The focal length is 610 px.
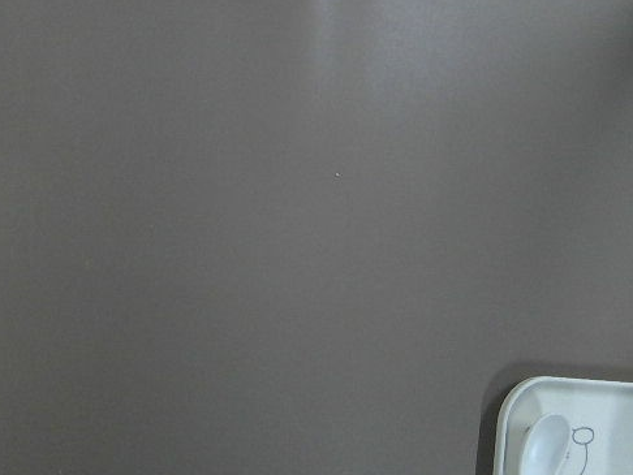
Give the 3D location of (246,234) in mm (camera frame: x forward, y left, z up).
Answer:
(357, 41, 2)

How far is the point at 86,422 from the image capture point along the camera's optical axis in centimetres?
32.1

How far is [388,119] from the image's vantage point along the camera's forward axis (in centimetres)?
39.4

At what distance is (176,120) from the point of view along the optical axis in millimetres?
346

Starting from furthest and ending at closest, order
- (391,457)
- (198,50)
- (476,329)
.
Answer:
(476,329) → (391,457) → (198,50)

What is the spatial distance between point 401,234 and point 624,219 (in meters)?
0.188

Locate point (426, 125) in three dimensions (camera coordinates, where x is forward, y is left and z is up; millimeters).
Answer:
(404, -73, 74)

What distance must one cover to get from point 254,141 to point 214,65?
50mm

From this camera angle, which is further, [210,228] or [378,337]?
[378,337]

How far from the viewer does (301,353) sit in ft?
1.199

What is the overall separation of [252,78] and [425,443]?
25.4 centimetres

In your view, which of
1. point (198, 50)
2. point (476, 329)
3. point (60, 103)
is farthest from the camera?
point (476, 329)

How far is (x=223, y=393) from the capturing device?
348mm

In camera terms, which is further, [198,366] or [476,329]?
[476,329]

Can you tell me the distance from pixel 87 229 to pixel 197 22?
0.445ft

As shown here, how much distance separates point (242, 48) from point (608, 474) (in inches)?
15.38

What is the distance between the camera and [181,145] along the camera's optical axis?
1.137 ft

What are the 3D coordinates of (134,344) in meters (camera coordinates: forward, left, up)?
(0.332, 0.100, -0.059)

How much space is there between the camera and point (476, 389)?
0.407 meters

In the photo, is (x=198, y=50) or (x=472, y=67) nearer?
(x=198, y=50)

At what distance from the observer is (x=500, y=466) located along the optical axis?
1.306 feet

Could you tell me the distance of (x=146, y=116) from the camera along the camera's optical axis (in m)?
0.340

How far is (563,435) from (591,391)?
0.168 feet
